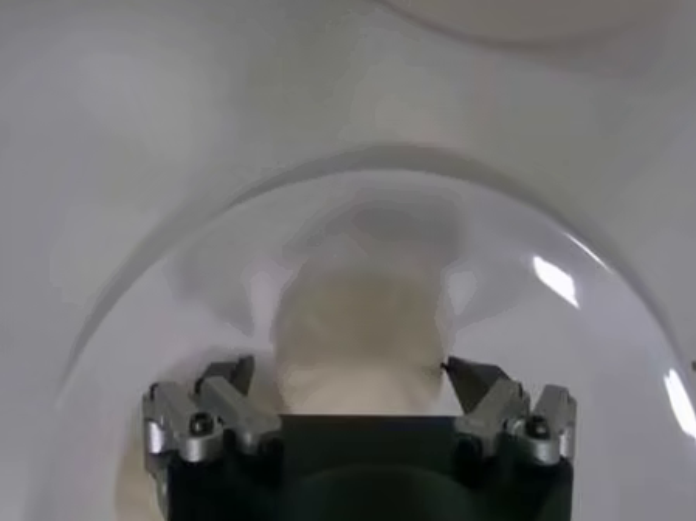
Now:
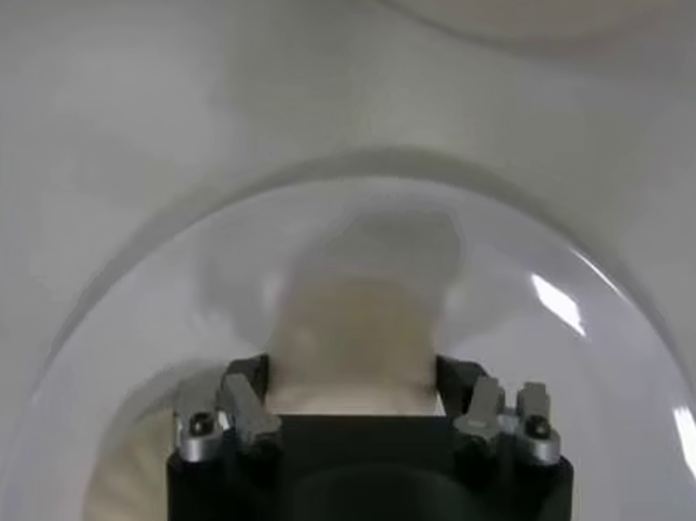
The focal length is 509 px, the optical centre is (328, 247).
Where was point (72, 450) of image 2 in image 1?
[92, 444]
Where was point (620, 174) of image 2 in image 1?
[610, 163]
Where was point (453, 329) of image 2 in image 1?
[455, 316]
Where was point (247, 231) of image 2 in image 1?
[255, 228]
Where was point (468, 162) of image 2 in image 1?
[464, 155]
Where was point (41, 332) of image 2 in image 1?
[57, 332]
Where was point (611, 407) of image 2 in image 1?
[608, 386]
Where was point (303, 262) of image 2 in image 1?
[309, 256]
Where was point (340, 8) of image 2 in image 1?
[336, 11]
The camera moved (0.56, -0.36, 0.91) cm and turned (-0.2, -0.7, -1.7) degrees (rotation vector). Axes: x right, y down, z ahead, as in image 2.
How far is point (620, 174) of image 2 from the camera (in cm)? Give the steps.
Match in image 1: (610, 163)
Lens distortion: small
Corrected for the turn = (610, 163) rotated by (0.2, 0.7, 1.7) degrees = (621, 169)
Parallax in y = 169 − 174 = -5 px, too small to triangulate
Depth by eye ≈ 26.9 cm
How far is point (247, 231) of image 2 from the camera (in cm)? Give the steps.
Match in image 1: (255, 228)
Lens distortion: small
Corrected for the turn = (255, 228) rotated by (0.2, 0.7, 1.7) degrees = (262, 224)
Parallax in x = 262 − 247 = 15 px
Pixels from centre = 262 − 328 = -66 px
Depth = (focal length × move right − pixels from centre × move ahead) ÷ parallax = (509 × 0.56 − (-66) × 0.91) ÷ 15 = (285.04 − (-60.06)) ÷ 15 = 345.1 ÷ 15 = 23.0 cm
